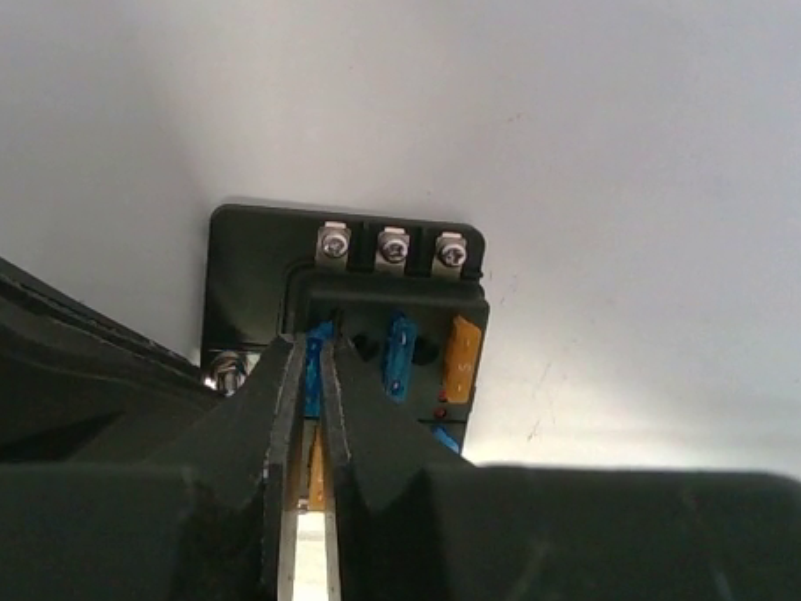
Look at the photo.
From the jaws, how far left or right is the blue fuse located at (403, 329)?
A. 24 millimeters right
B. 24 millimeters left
A
